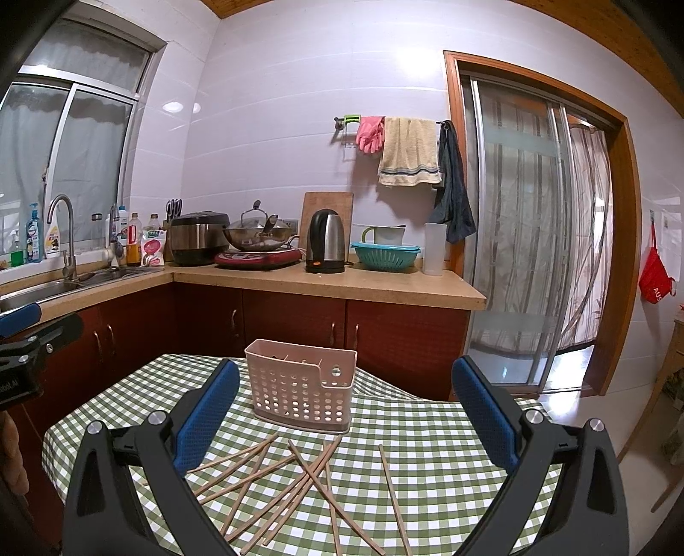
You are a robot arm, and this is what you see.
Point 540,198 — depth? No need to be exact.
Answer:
about 125 centimeters
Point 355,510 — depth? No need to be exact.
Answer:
about 26 centimeters
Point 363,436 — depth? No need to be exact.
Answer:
about 41 centimeters
